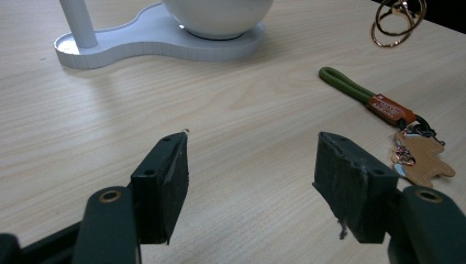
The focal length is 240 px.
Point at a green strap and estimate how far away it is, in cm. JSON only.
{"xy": [331, 75], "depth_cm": 27.0}
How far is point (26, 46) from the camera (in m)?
0.252
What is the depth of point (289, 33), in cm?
35.5
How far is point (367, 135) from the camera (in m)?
0.210
